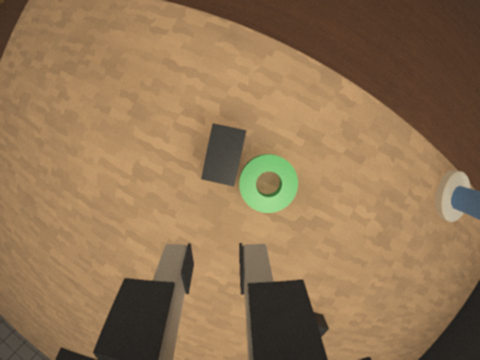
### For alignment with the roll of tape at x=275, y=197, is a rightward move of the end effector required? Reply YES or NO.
YES

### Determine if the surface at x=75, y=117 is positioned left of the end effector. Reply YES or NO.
YES

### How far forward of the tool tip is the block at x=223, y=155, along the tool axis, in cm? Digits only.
16.2

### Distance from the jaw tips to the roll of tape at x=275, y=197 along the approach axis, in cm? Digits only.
16.3

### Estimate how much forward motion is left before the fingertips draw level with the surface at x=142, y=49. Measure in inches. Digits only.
9.4

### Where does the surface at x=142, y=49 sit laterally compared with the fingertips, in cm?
11.9 left

